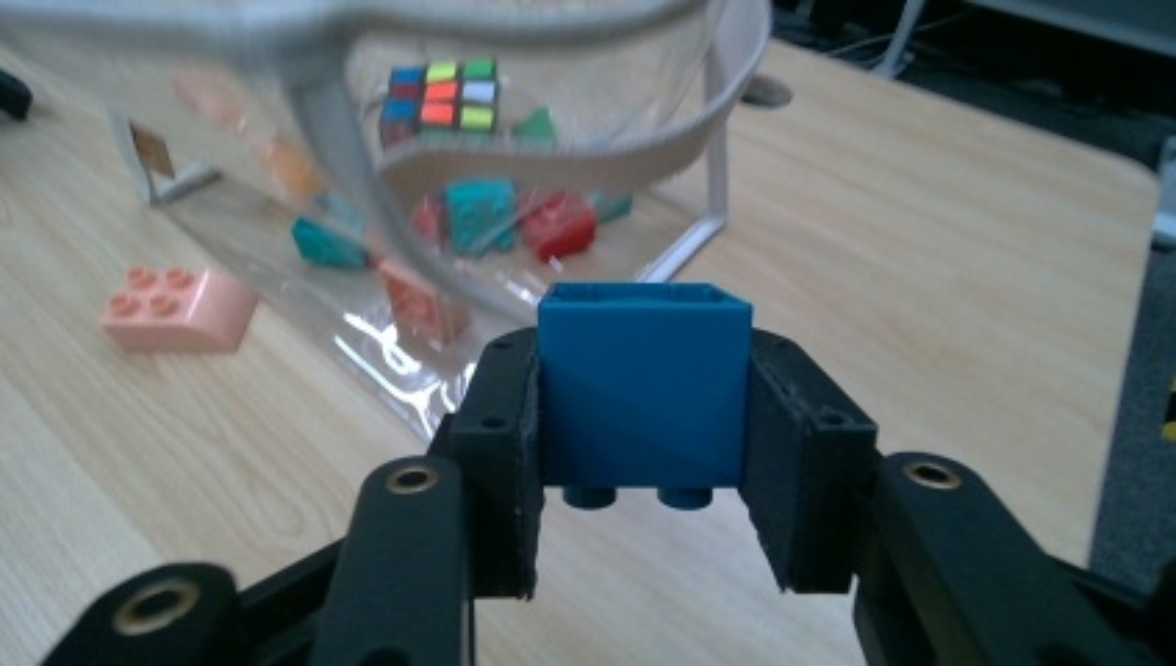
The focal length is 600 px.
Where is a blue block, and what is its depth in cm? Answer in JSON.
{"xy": [642, 342], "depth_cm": 8.9}
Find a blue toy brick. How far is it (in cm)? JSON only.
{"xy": [478, 201], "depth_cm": 28.2}
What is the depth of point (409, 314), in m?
0.271
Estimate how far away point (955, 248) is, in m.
0.329
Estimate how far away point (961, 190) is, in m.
0.364
